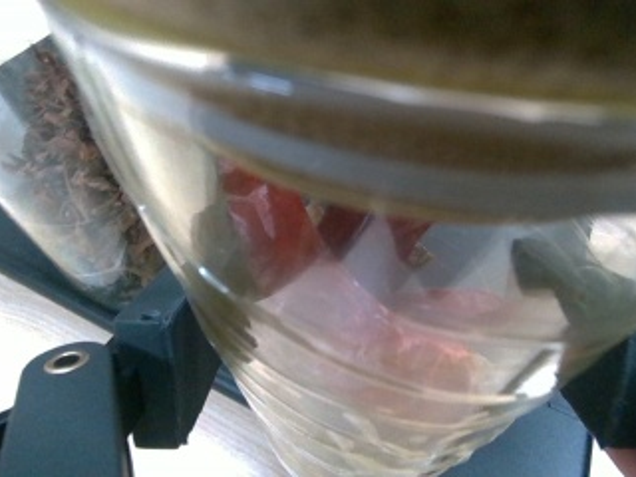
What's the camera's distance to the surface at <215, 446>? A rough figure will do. 17 centimetres.
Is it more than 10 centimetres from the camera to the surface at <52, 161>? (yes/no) Yes.
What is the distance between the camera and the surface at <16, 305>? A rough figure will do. 21 centimetres.
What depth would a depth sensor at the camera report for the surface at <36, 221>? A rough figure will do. 16 centimetres.
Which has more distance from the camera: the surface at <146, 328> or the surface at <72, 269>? The surface at <72, 269>.
